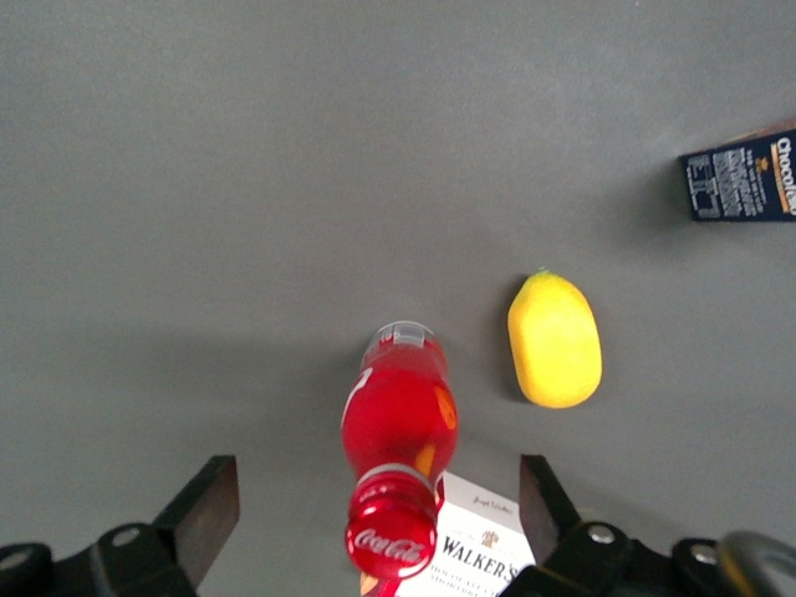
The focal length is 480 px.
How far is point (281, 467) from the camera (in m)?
0.33
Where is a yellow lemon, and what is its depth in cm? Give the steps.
Position in the image: (554, 336)
Edge pixels: (540, 271), (568, 407)
Apparent span = √((568 − 540)² + (407 − 271)²) = 139 px
Real span ≈ 8.1 cm
Distance = focal length × real span ÷ apparent span = 480 × 8.1 ÷ 139 = 28.0 cm
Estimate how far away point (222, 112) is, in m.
0.29
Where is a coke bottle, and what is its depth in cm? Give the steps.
Position in the image: (399, 416)
Edge pixels: (345, 450), (453, 450)
Apparent span = 453 − 345 = 108 px
Real span ≈ 4.4 cm
Distance = focal length × real span ÷ apparent span = 480 × 4.4 ÷ 108 = 19.6 cm
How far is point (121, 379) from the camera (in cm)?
32.1
